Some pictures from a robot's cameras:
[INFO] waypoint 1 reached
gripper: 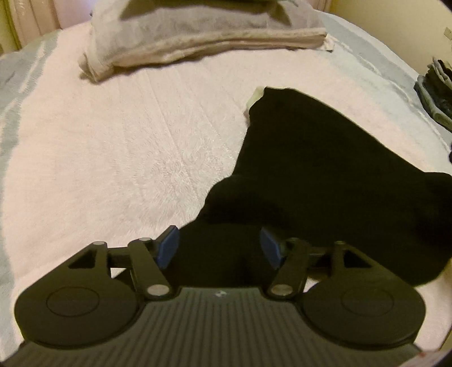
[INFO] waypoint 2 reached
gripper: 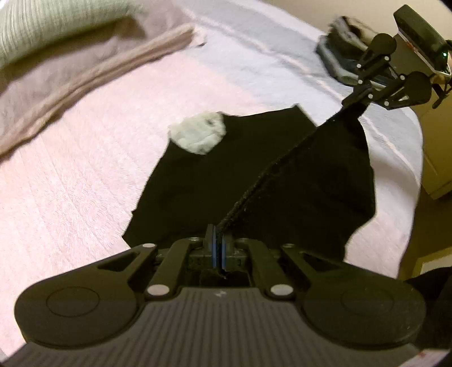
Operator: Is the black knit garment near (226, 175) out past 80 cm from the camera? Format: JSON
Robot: {"estimate": false}
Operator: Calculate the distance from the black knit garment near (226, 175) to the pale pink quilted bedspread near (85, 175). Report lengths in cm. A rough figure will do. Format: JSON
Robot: {"estimate_cm": 26}
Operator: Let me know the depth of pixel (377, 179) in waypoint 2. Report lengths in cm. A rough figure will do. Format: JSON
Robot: {"estimate_cm": 43}
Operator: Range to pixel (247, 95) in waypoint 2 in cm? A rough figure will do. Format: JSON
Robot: {"estimate_cm": 48}
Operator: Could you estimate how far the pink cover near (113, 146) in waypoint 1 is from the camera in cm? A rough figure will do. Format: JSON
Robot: {"estimate_cm": 28}
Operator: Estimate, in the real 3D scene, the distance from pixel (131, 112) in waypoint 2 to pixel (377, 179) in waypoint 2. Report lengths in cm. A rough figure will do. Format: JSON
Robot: {"estimate_cm": 60}
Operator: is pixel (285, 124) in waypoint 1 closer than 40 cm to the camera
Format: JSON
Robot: {"estimate": true}
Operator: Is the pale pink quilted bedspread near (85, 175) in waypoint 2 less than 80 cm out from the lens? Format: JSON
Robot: {"estimate": true}
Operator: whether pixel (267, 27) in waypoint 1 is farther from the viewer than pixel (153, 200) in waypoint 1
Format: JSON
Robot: {"estimate": true}
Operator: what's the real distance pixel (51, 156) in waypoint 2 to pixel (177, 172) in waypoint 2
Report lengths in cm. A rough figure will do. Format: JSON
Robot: {"estimate_cm": 29}
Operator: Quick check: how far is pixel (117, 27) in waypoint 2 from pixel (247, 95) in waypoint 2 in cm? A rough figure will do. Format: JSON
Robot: {"estimate_cm": 38}
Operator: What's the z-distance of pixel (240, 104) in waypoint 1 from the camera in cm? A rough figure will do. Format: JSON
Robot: {"estimate_cm": 34}
